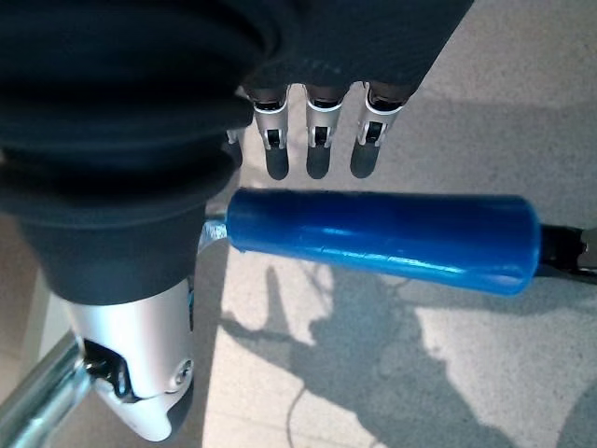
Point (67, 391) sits 0.094m from the camera.
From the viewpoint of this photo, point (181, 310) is 0.102m away.
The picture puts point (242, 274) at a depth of 0.446m.
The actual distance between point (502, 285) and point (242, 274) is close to 0.370m.
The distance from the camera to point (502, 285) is 0.108m.
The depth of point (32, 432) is 0.084m.
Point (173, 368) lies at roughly 0.109m from the camera.
